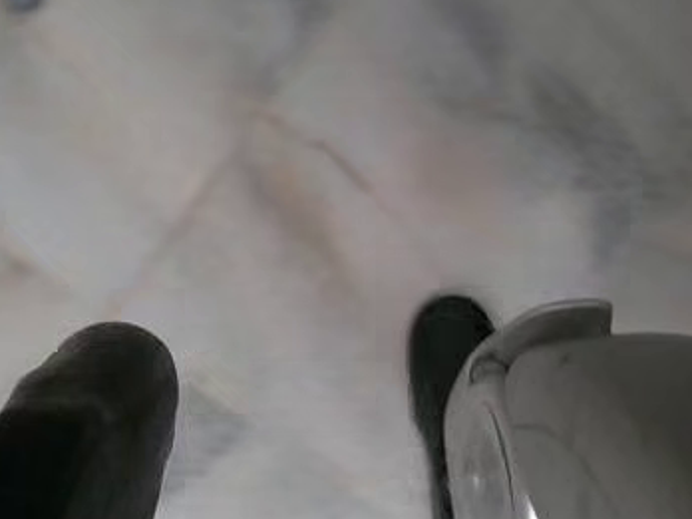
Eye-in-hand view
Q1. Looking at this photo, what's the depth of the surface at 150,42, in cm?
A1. around 60.3 cm

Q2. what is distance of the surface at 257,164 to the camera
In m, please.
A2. around 0.598 m

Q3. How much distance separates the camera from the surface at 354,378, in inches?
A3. around 23.3 in

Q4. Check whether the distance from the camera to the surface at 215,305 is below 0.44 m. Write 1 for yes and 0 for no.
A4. 0

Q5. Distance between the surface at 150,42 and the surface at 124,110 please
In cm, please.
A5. around 5.2 cm

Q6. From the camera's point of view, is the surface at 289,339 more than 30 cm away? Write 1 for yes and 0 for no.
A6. 1

